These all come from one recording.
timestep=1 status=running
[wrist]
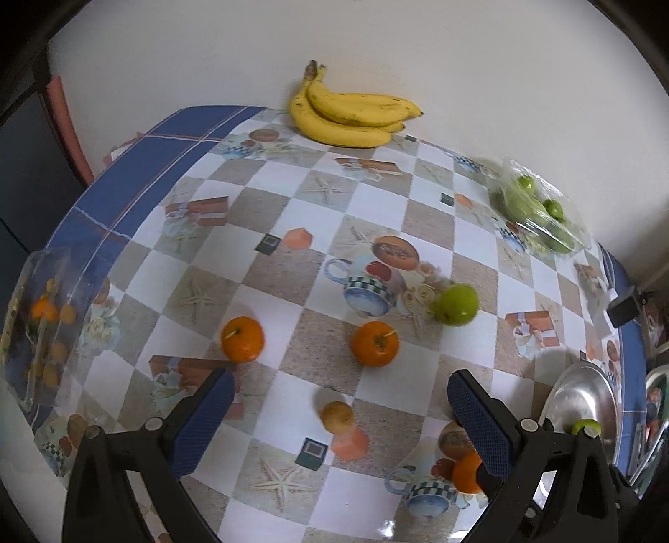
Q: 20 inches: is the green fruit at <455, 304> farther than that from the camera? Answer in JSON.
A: {"estimate": false}
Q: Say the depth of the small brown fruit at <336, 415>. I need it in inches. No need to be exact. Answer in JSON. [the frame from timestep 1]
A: {"estimate_in": 7}
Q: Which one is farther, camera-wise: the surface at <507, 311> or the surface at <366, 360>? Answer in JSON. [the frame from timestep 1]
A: {"estimate": "surface at <507, 311>"}
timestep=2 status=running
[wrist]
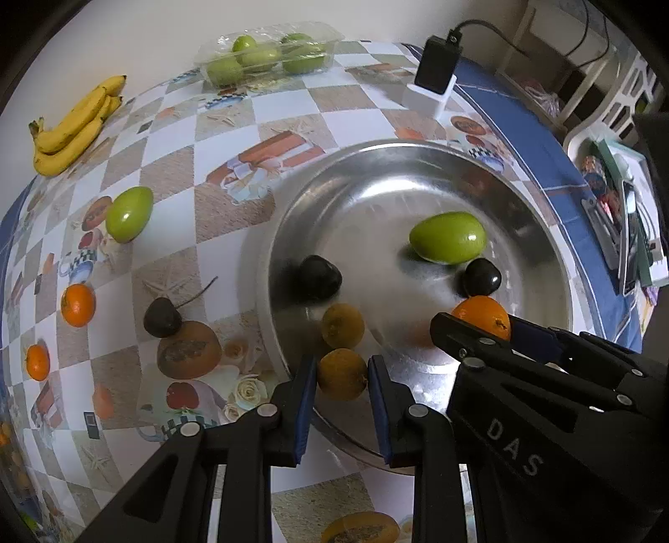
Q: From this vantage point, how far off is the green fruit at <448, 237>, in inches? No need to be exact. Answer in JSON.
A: {"estimate_in": 6}
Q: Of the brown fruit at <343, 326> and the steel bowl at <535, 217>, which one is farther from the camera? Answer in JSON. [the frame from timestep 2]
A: {"estimate": "steel bowl"}
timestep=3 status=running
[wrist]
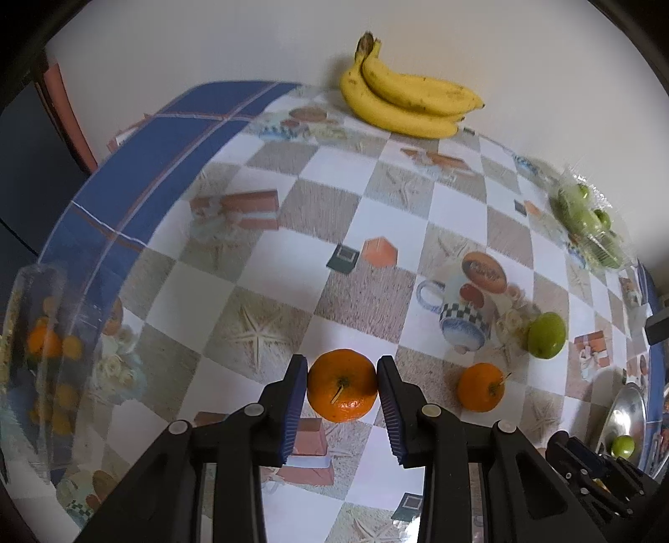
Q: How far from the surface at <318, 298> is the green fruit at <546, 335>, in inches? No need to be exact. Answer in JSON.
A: {"estimate_in": 8}
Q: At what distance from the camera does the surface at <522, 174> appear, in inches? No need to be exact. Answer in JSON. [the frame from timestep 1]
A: {"estimate_in": 13}
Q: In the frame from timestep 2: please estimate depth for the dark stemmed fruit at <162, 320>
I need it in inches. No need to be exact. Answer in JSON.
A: {"estimate_in": 5}
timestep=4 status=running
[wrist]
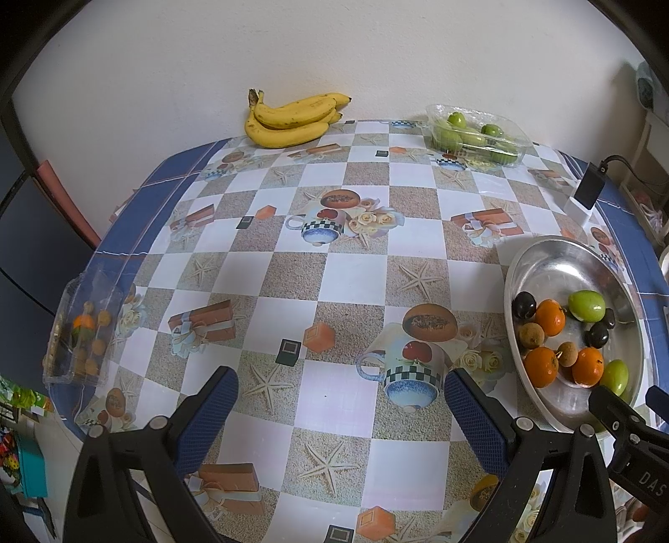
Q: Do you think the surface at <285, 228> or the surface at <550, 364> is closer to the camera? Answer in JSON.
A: {"estimate": "surface at <550, 364>"}
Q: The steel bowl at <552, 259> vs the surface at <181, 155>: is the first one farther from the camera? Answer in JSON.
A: {"estimate": false}
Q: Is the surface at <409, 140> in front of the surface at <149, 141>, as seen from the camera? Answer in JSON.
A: {"estimate": true}
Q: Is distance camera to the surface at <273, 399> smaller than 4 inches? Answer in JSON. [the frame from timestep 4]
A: {"estimate": false}
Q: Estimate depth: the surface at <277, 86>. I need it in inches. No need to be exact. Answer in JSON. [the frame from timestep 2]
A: {"estimate_in": 9}
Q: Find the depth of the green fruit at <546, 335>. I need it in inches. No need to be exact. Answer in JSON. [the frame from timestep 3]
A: {"estimate_in": 6}
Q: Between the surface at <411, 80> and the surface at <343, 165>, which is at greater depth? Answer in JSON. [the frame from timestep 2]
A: {"estimate": "surface at <411, 80>"}
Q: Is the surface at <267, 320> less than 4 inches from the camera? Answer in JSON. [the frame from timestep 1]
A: {"estimate": false}
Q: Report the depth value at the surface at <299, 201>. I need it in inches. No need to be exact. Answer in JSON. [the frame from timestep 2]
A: {"estimate_in": 6}
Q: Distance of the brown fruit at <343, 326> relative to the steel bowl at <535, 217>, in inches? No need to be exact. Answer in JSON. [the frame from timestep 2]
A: {"estimate_in": 7}
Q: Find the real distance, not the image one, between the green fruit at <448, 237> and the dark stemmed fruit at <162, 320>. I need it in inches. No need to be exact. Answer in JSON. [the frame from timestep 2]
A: {"estimate_in": 8}
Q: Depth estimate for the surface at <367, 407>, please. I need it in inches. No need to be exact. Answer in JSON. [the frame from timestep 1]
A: {"estimate_in": 8}
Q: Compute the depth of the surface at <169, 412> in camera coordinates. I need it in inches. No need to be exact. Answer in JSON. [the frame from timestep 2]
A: {"estimate_in": 5}
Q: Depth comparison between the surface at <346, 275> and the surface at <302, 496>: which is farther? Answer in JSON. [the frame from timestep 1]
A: {"estimate": "surface at <346, 275>"}
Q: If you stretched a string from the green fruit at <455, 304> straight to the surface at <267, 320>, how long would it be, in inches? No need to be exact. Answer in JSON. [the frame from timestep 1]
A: {"estimate_in": 7}
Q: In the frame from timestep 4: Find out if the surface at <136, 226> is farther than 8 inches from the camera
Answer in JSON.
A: {"estimate": true}
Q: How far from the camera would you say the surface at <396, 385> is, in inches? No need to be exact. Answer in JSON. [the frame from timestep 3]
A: {"estimate_in": 3}
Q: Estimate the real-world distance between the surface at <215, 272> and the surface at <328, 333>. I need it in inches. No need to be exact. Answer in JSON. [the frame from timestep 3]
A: {"estimate_in": 4}
